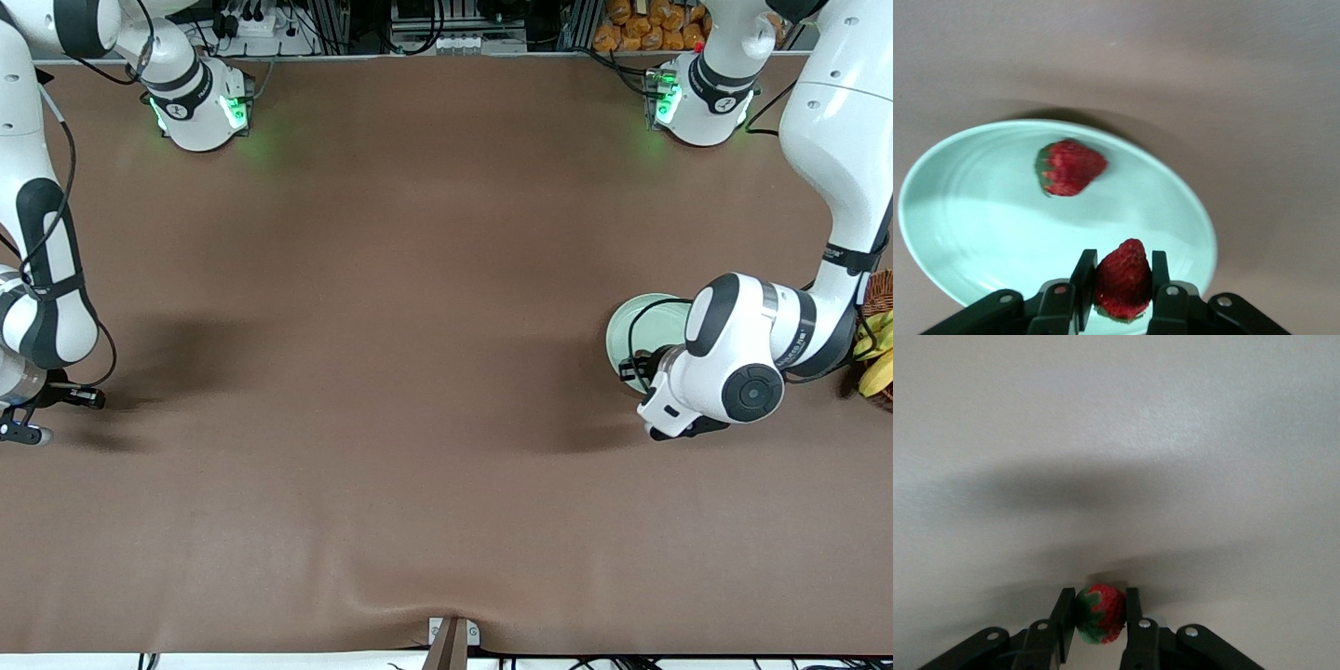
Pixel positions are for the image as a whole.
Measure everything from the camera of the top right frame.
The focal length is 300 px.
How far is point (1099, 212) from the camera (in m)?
0.199
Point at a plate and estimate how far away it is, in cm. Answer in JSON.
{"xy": [978, 243], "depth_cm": 21.6}
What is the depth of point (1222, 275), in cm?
23.5
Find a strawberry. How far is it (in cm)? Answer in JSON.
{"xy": [1122, 280], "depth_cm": 13.3}
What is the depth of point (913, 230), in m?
0.189
